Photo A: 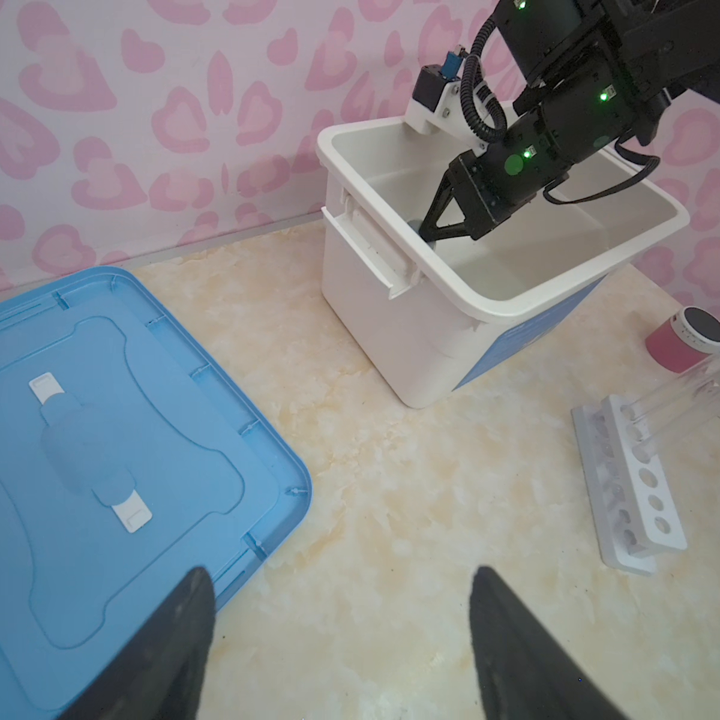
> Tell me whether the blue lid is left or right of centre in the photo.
left
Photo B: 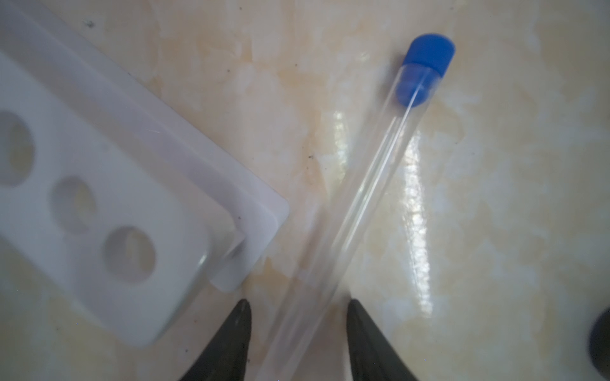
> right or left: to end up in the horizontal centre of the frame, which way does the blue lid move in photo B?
left
